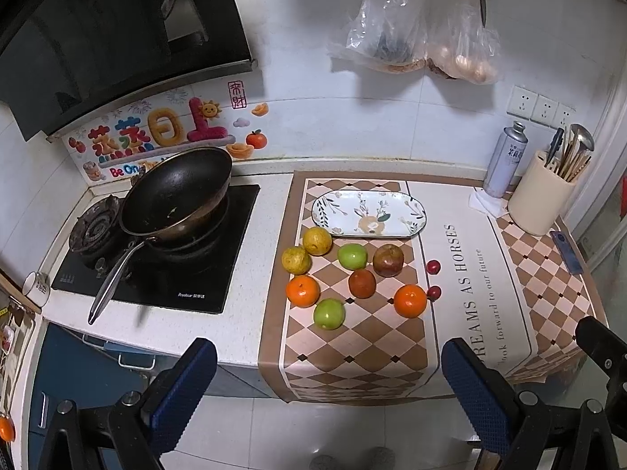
For someone being photographed and looking back at this camera, is the black pan at pixel 172,201 on their left or right?
Answer: Right.
Of the two upright gridlines in a rule-of-thirds overlay, which one, left or right, is more distant from the dark hob at pixel 192,277?
Answer: Right.
With x growing to the right, is centre_x minus the dark hob at pixel 192,277's x greater than zero?
Answer: Yes.
To centre the black pan at pixel 172,201 in the photo, should the camera be panned left or right?
Answer: Left.
